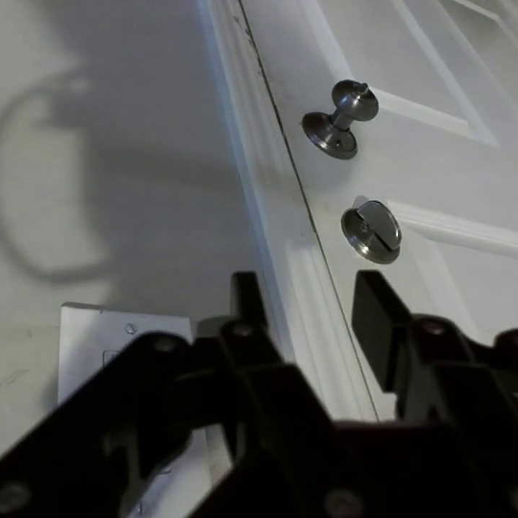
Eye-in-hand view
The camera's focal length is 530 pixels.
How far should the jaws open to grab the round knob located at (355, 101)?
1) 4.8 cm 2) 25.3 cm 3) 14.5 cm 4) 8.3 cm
1)
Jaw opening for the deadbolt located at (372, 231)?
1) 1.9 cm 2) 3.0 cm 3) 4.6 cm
3)
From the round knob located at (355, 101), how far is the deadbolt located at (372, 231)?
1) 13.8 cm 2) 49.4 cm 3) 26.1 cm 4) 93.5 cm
1)
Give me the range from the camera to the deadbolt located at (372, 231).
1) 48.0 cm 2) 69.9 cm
1)
